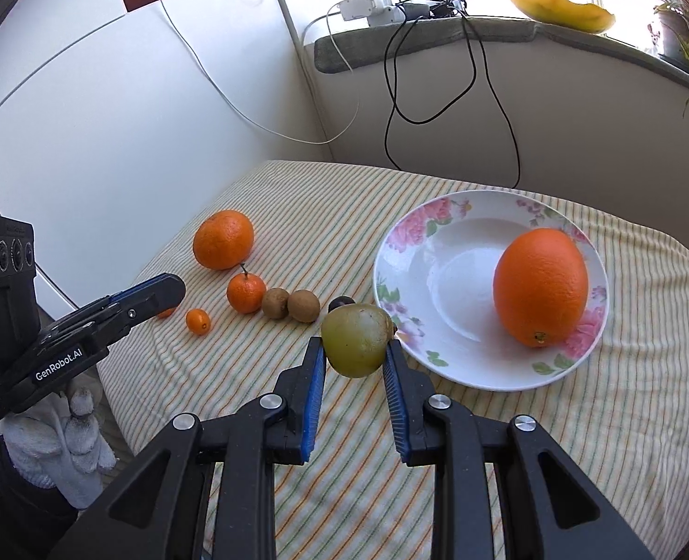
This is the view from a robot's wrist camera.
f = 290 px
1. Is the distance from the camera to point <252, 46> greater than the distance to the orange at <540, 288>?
yes
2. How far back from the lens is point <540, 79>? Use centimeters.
About 26.3 centimeters.
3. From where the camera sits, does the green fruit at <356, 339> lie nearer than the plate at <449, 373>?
yes
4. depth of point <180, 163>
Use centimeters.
Around 38.2 centimeters.
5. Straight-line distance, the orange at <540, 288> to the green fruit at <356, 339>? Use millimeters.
Just about 102 millimeters.
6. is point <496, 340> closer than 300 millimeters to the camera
yes
